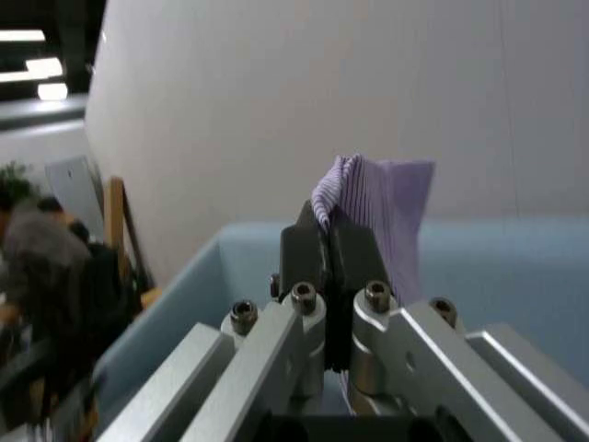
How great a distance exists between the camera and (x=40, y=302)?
1420 mm

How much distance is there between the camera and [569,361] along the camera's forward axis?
47.7cm

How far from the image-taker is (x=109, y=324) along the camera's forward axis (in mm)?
1721

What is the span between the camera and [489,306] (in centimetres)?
55.5

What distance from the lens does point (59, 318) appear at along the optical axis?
1477mm

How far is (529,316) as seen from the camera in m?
0.508

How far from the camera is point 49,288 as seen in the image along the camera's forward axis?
1.439 m

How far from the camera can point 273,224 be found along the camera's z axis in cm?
122.7
